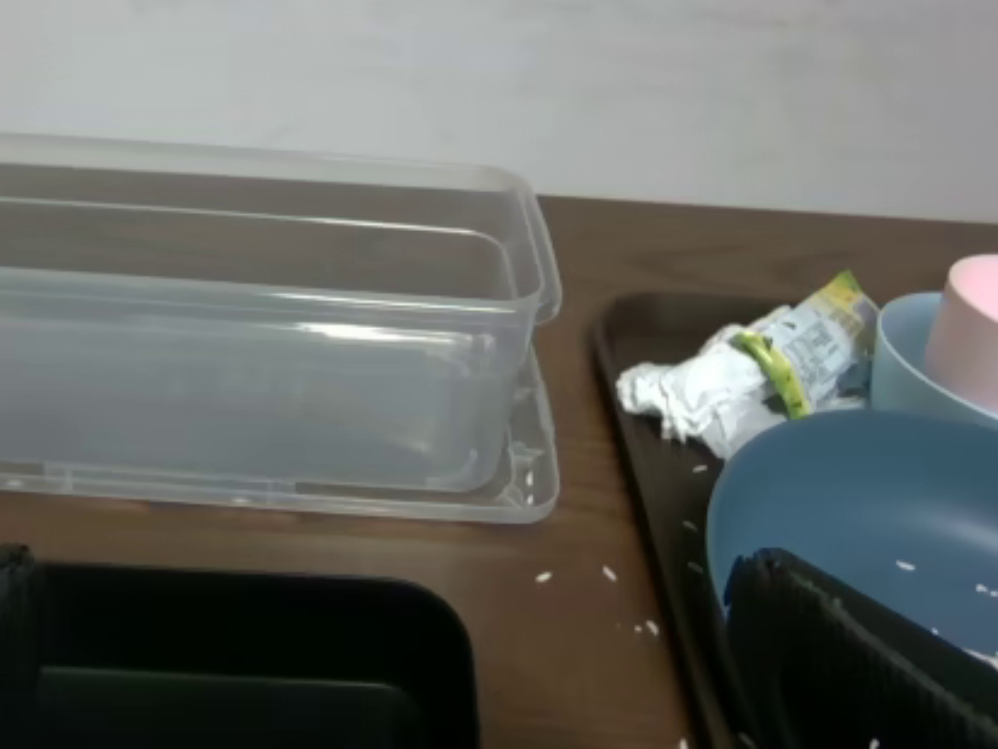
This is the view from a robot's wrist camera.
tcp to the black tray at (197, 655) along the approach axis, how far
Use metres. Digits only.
0.108
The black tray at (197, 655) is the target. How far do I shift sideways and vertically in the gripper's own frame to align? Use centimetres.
6.1 to the left, then 13.8 down
